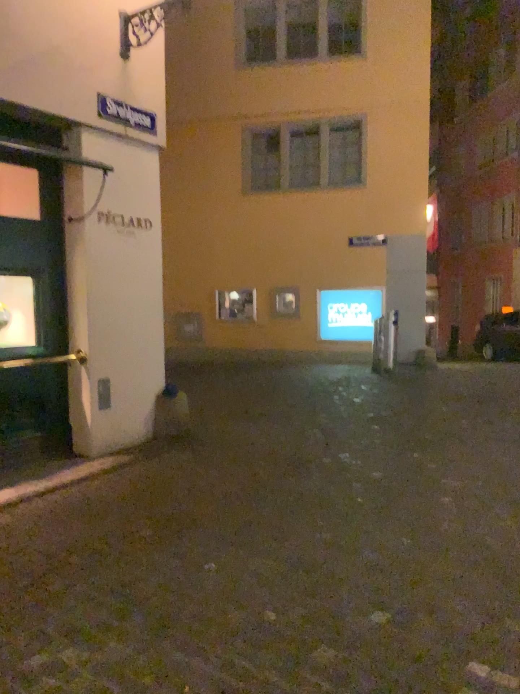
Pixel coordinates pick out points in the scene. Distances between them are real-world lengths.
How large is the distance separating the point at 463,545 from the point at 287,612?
1.23 m

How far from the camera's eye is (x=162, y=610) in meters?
2.75

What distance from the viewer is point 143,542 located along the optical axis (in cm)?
352

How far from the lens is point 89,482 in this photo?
15.1ft

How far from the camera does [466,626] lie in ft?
8.32

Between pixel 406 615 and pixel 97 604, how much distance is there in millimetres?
1476

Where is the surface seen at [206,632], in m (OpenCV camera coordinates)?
(-0.23, 1.29, 2.55)

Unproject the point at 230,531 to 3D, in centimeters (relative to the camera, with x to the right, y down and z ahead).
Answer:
(-18, 121, 365)

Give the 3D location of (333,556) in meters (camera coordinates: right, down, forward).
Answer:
(0.42, 1.22, 3.26)

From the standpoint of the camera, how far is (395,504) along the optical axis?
401cm

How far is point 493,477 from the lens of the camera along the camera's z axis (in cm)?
449

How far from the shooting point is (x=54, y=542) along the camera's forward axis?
3545 mm

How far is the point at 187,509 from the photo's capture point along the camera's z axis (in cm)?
404

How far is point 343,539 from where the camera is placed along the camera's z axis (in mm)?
3465
